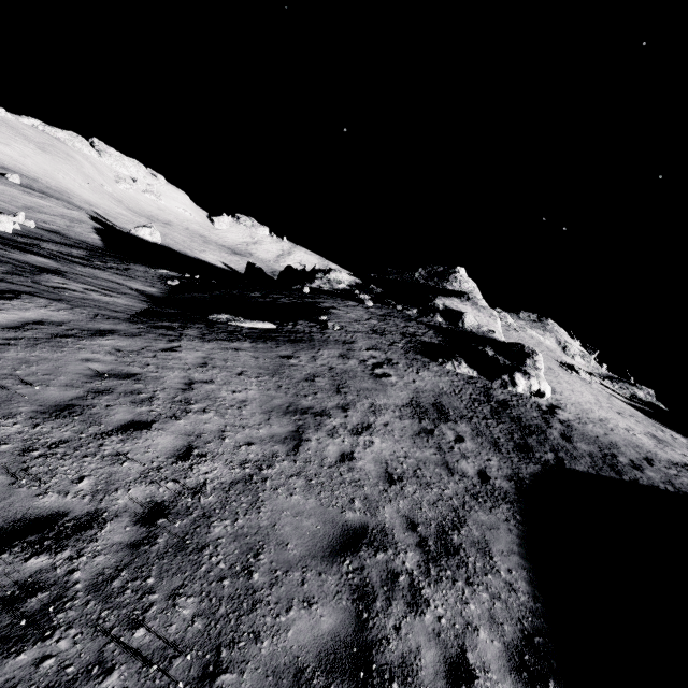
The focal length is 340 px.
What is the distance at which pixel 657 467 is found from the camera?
14484mm

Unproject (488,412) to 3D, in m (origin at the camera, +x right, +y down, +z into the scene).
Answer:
(6.15, 2.90, 14.63)

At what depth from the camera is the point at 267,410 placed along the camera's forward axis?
8383mm

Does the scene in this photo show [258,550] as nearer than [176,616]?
No

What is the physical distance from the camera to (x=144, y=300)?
52.3 ft

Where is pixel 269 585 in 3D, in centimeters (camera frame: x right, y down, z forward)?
(-89, 287, 409)

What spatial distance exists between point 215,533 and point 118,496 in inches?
55.3

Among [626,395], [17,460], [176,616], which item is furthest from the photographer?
[626,395]

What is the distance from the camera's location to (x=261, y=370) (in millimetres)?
10781

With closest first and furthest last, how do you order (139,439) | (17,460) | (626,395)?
(17,460)
(139,439)
(626,395)

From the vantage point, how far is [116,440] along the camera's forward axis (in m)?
5.52

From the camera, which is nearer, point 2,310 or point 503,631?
point 503,631

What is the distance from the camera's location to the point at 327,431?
833 cm

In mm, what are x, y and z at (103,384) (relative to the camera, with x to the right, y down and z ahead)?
(-4796, 805, 6867)

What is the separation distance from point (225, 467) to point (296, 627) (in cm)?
282

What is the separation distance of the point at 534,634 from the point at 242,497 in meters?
4.56

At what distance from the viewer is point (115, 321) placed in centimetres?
1019

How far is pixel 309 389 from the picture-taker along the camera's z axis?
413 inches

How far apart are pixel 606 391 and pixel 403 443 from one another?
122ft

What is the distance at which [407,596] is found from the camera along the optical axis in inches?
182

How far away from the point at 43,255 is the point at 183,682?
63.7 ft

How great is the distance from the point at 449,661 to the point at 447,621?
52 centimetres

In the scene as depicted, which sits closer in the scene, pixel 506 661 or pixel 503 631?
pixel 506 661
